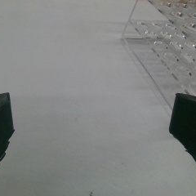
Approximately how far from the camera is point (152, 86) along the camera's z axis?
0.750 ft

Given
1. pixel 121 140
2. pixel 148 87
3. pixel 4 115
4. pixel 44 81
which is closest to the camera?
pixel 4 115

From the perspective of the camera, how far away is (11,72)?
181 mm

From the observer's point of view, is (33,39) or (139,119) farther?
(33,39)

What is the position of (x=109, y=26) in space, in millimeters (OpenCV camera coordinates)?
(18, -121, 304)

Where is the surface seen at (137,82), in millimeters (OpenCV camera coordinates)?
(47, -20, 226)

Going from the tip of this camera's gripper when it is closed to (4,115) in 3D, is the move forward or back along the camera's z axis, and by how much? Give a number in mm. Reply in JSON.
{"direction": "back", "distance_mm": 35}

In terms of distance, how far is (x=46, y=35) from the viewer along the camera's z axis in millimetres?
242

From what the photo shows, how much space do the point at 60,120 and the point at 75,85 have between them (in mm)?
49

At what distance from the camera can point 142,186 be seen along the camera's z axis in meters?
0.143

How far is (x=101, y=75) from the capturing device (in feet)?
0.712

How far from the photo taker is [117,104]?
0.192 metres

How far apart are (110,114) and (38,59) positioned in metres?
0.109

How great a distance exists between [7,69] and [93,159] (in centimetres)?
13.1

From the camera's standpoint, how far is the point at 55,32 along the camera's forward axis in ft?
0.835

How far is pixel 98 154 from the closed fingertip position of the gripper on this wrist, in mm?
60

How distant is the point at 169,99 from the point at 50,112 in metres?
0.139

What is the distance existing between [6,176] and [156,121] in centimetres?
14.8

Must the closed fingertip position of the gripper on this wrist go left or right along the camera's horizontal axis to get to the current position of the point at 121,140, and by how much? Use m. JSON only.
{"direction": "right", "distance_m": 0.027}

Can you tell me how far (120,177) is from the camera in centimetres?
14.3

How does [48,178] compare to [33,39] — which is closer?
[48,178]

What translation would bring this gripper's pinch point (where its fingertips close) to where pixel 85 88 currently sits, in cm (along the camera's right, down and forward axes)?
(-0.8, -1.2, 8.4)

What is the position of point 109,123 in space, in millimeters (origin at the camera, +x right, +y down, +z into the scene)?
(10, 25, 173)

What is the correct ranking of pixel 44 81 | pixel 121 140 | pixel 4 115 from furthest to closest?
pixel 44 81 > pixel 121 140 > pixel 4 115

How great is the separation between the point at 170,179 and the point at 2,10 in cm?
30.9

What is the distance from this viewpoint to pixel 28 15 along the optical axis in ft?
0.871

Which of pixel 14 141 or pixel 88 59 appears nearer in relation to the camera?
pixel 14 141
